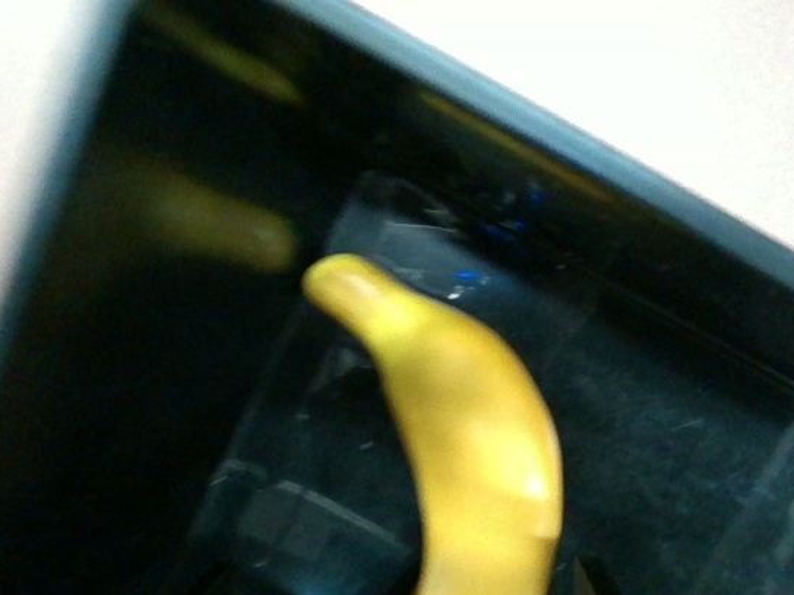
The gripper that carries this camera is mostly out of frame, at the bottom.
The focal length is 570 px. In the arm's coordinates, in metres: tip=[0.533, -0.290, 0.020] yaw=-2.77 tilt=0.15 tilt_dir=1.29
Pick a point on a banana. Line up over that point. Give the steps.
Banana: at (464, 468)
Going straight down, the gripper lands at: (423, 524)
Error right in the picture ≈ 0.017 m
Error up in the picture ≈ 0.038 m
Picture right, in the arm's axes = (cos(yaw), sin(yaw)) = (cos(-2.77), sin(-2.77)) = (-0.932, -0.363)
Picture up, in the arm's axes = (-sin(yaw), cos(yaw)) = (0.363, -0.932)
Move = error right · picture right + error up · picture up = 0.017 · (-0.932, -0.363) + 0.038 · (0.363, -0.932) = (-0.002, -0.042) m
Goal = tip + move = (0.533, -0.290) + (-0.002, -0.042) = (0.531, -0.332) m
Distance to move = √((-0.002)² + (-0.042)²) = 0.042 m
Lined up already (within 0.02 m)? 0.042 ≥ 0.02, so no
